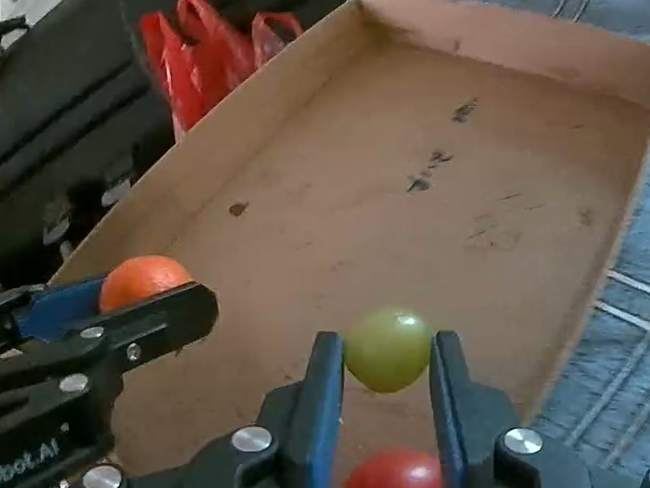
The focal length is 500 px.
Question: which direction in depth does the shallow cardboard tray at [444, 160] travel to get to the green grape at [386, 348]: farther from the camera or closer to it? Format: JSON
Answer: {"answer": "closer"}

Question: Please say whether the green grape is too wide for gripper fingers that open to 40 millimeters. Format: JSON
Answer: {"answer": false}

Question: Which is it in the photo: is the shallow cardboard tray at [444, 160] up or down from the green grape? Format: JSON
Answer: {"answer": "up"}

